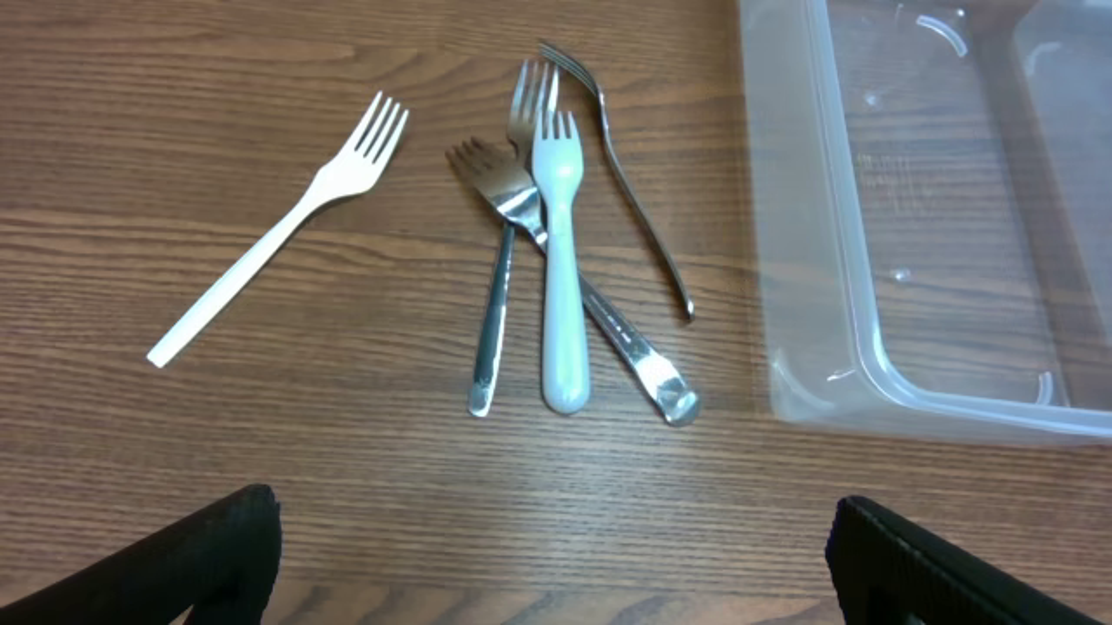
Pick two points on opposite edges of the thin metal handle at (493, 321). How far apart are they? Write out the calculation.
Actual span ≈ 9.8 cm
Opposite edges: (478, 416), (510, 224)
Span in the image = sqrt((510 - 478)^2 + (416 - 224)^2) = 195 px
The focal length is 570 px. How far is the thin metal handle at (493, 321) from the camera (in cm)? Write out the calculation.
Distance = focal length * actual span / span in the image = 570 * 9.8 / 195 = 28.6 cm
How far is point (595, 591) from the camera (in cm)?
23.8
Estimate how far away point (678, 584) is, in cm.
24.2
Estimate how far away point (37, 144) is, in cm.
28.6
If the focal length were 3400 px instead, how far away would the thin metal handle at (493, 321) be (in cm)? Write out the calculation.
Distance = focal length * actual span / span in the image = 3400 * 9.8 / 195 = 170.9 cm
